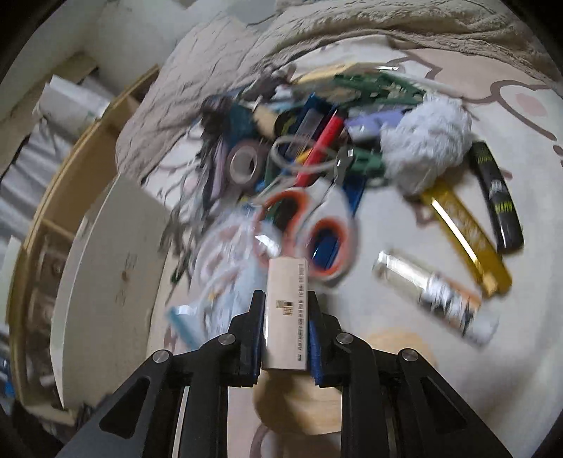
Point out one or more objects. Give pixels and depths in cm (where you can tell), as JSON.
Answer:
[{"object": "tube", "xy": [436, 296], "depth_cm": 8.2}, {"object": "yellow cutter", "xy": [468, 236], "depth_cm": 8.0}, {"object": "wooden oval block", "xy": [317, 398], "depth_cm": 9.4}, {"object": "small cream-white box", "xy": [287, 299], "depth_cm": 9.7}, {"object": "black stick", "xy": [496, 197]}, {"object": "tape roll", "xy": [243, 166], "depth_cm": 15.9}]

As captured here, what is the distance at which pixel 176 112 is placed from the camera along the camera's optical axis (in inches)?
17.32

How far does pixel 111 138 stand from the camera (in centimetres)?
73.3

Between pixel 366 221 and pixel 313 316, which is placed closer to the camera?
pixel 313 316

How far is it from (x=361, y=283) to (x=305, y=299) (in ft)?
0.11

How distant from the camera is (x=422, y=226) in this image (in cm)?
10.1

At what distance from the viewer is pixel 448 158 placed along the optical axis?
0.08 metres

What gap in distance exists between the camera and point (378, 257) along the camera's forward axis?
0.359ft

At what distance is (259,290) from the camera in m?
0.11

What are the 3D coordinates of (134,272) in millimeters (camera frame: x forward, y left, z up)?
(205, 169, -34)

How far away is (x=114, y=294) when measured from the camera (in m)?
0.18

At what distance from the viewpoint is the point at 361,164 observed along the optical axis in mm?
118

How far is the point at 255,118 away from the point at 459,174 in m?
0.16

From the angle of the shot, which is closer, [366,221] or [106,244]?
[366,221]

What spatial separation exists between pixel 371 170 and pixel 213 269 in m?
0.12

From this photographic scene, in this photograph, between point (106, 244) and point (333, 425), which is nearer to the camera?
point (333, 425)

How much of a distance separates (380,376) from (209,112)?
204mm

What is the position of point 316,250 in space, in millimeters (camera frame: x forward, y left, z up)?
(125, -19, -4)
